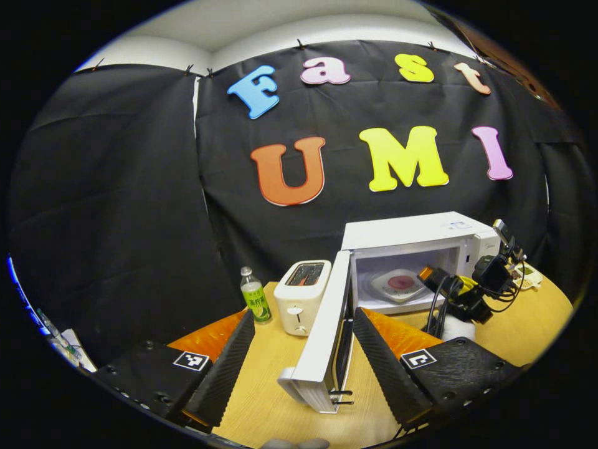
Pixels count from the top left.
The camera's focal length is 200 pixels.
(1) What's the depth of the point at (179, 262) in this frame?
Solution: 686 mm
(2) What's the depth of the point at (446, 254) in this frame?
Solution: 426 mm
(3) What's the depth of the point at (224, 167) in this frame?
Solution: 764 mm
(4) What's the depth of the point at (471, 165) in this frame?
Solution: 560 mm
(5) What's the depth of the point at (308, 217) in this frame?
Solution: 762 mm
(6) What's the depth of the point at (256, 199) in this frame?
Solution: 778 mm
